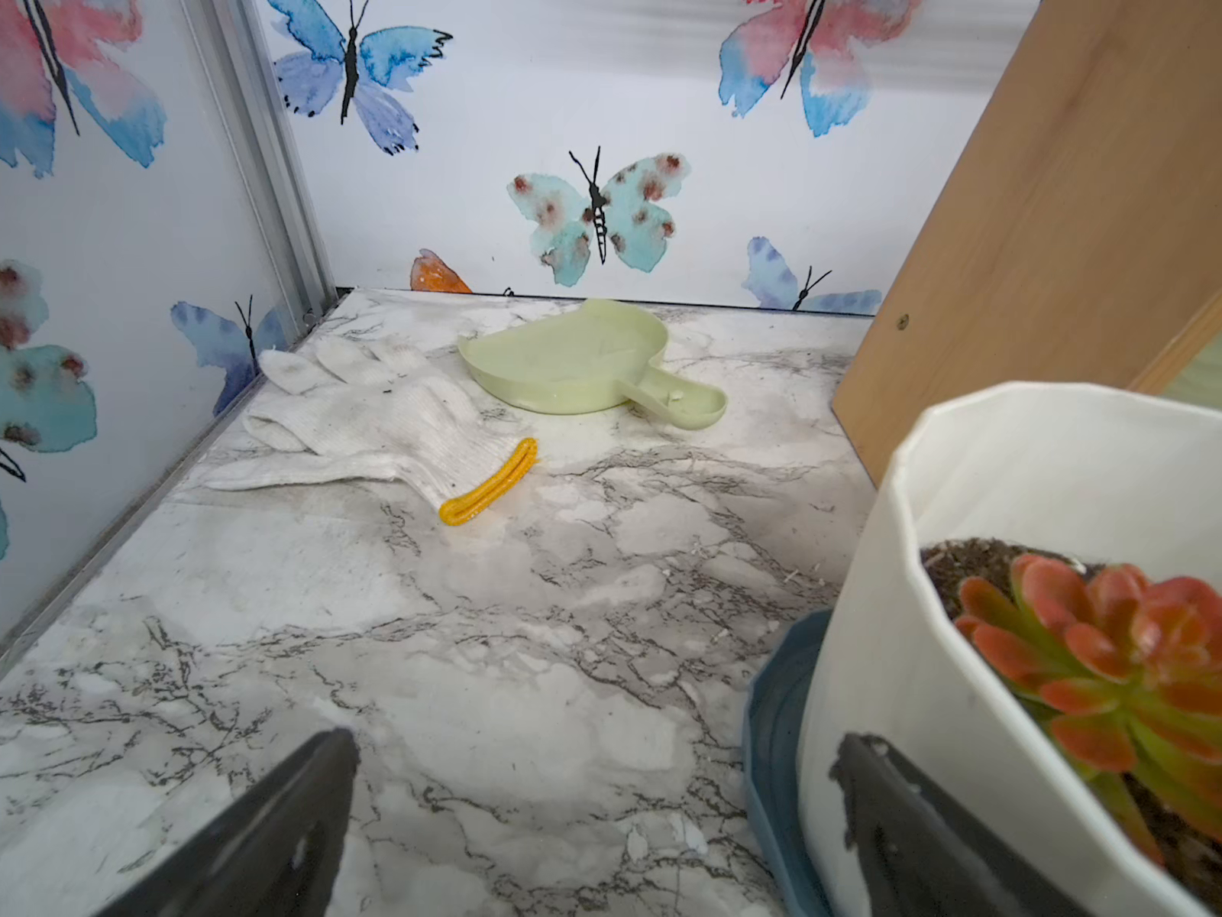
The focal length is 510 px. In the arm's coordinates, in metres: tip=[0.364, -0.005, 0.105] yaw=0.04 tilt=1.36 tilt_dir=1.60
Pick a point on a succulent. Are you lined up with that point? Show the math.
Succulent: pixel (1125, 657)
Spot straight below the gripper: (584, 911)
Gap right in the image ≈ 0.109 m
Gap up in the image ≈ 0.016 m
Image right, in the arm's axes = (cos(yaw), sin(yaw)) = (cos(0.04), sin(0.04)) = (0.999, 0.040)
Image up, in the arm's axes = (-sin(yaw), cos(yaw)) = (-0.040, 0.999)
Move = gap right × image right + gap up × image up = 0.109 × (0.999, 0.040) + 0.016 × (-0.040, 0.999) = (0.108, 0.020) m
New position = tip + move = (0.364, -0.005) + (0.108, 0.020) = (0.472, 0.015) m
Distance to move = √(0.108² + 0.020²) = 0.110 m
Lined up (within 0.02 m)? 0.110 ≥ 0.02, so no
